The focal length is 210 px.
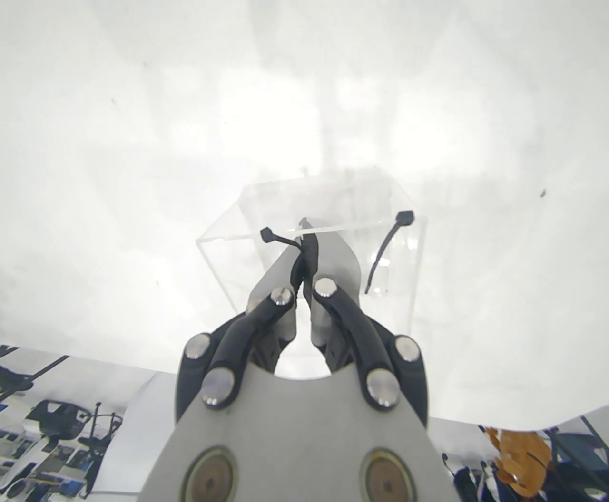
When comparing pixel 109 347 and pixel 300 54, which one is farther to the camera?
pixel 109 347

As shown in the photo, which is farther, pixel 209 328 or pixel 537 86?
pixel 209 328

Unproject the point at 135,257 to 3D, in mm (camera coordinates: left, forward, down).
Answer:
(140, 161, 17)

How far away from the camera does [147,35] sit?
83mm

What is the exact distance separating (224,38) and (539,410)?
0.407m

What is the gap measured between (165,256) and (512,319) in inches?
10.18

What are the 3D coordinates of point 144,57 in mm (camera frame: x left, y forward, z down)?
(72, 87, -73)

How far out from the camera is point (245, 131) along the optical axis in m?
0.101

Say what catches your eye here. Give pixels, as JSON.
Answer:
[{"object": "clear box", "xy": [222, 236]}]

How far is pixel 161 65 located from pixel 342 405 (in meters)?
0.139

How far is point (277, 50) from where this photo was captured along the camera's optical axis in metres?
0.083

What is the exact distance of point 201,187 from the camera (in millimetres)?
120

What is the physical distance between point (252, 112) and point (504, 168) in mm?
120

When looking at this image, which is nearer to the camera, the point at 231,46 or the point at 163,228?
the point at 231,46

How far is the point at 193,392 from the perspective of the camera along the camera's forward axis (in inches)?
2.37

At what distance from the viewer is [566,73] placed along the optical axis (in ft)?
0.258

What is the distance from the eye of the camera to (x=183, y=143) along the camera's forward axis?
0.107 metres

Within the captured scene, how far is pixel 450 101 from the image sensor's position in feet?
0.286
